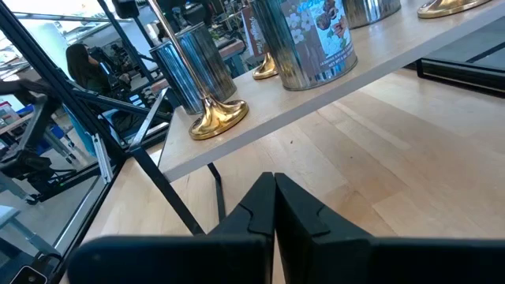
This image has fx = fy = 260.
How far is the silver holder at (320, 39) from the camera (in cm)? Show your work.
True span ≈ 7.0 cm
Opposite edges: (268, 48), (348, 27)
Span in pixels = √((348 - 268)² + (48 - 27)²) = 83 px
Depth = focal length · true span / span in pixels = 260 · 7.0 / 83 = 21.9 cm
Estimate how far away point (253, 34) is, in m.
0.264
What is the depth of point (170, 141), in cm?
28.0
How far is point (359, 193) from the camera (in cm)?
30.0
